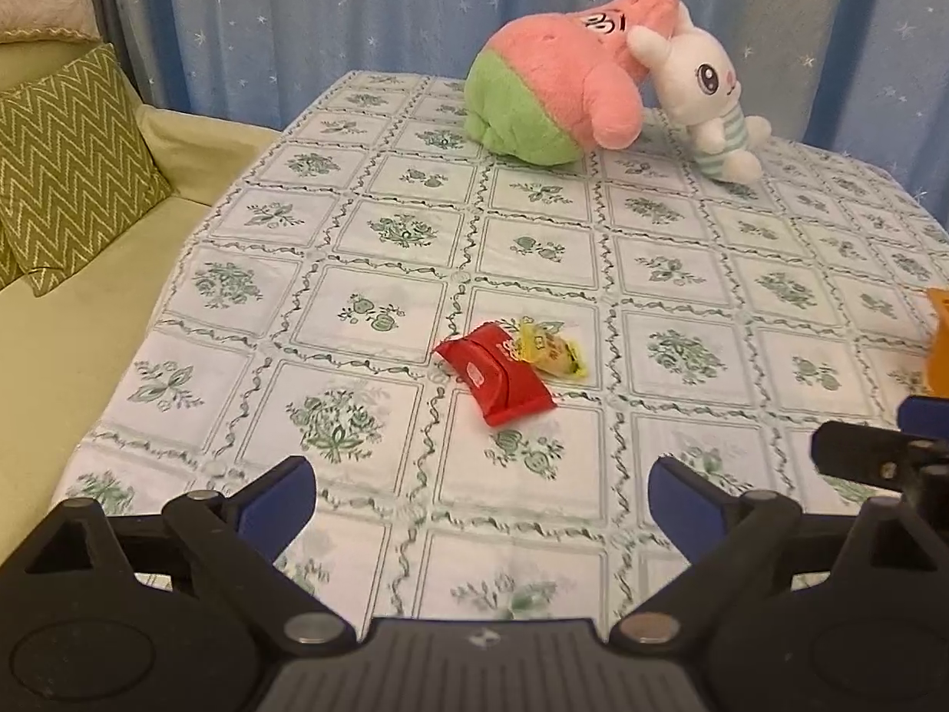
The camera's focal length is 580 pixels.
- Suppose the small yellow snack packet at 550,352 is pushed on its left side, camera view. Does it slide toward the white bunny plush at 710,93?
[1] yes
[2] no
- [1] yes
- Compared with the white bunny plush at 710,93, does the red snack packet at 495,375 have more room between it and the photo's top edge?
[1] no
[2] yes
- [2] yes
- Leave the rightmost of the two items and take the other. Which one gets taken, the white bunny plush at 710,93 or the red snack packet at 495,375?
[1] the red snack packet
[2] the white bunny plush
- [1] the red snack packet
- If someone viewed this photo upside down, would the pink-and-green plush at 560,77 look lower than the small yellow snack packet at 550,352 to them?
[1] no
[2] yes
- [2] yes
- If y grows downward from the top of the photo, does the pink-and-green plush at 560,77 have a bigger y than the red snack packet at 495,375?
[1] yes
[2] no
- [2] no
